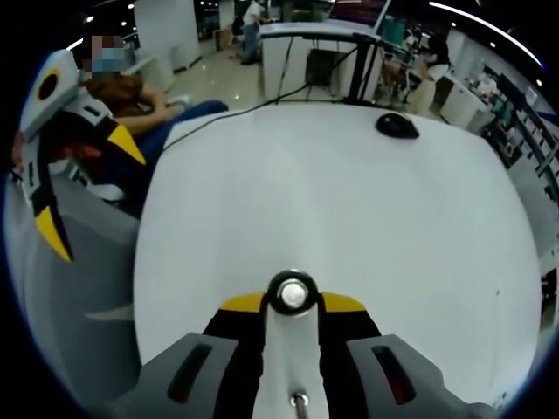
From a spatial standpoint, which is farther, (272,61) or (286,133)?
(272,61)

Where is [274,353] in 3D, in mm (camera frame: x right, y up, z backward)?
(-10, -138, -145)

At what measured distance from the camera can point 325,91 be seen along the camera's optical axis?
5.589ft

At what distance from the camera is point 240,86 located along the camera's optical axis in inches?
79.46

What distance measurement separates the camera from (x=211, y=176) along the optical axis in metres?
0.250

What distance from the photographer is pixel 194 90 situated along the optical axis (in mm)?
2130

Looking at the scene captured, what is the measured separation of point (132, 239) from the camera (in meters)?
0.208

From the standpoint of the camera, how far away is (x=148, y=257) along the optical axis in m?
0.191

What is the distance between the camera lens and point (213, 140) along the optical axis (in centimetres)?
29.1

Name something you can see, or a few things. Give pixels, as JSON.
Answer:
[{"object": "dark ring", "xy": [277, 294]}]

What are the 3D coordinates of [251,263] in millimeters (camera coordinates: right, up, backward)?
(-36, -53, -192)

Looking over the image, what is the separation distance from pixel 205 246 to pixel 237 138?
189 mm

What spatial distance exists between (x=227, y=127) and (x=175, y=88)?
3.397 meters

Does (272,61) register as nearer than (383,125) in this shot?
No

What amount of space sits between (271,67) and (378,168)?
6.241ft

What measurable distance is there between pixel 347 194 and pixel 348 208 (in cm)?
2.2

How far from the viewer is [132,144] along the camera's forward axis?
114 millimetres
